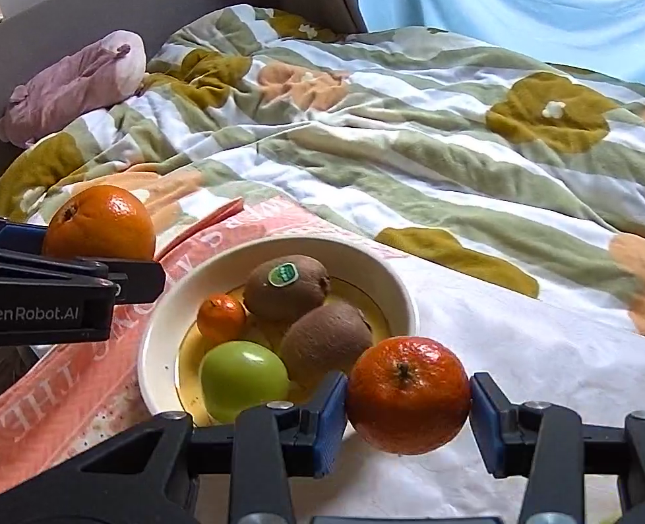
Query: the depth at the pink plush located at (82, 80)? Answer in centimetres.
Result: around 101.2 cm
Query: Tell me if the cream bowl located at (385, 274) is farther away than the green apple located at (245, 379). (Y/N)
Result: Y
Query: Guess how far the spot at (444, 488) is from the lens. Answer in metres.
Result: around 0.260 m
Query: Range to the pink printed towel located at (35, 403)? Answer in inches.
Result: around 12.6 in
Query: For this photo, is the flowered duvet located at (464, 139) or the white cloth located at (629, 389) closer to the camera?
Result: the white cloth
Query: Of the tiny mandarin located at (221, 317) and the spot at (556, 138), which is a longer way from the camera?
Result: the spot at (556, 138)
